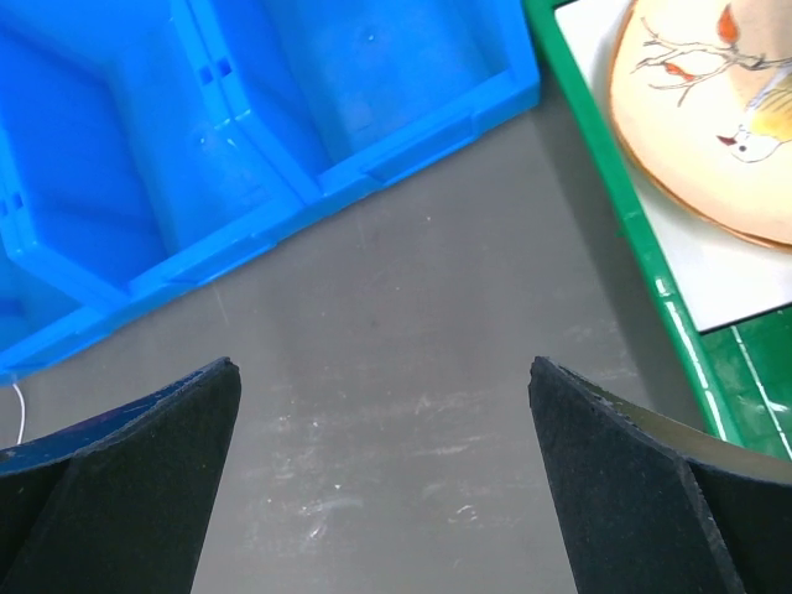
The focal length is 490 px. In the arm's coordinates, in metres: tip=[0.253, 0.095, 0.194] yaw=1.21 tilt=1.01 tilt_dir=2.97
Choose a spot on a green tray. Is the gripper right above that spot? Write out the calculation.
Green tray: at (738, 365)
Spot straight below the gripper: (465, 361)
Gap right in the picture ≈ 0.159 m
Gap up in the picture ≈ -0.001 m
Picture right, in the arm's axes = (cos(yaw), sin(yaw)) = (cos(1.21), sin(1.21)) = (0.353, 0.936)
Picture up, in the arm's axes = (-sin(yaw), cos(yaw)) = (-0.936, 0.353)
Move = gap right × picture right + gap up × picture up = 0.159 × (0.353, 0.936) + (-0.001) × (-0.936, 0.353) = (0.057, 0.148) m
New position = tip + move = (0.253, 0.095) + (0.057, 0.148) = (0.310, 0.243) m
Length of the move = √(0.057² + 0.148²) = 0.159 m
Lined up (within 0.02 m)? 0.159 ≥ 0.02, so no
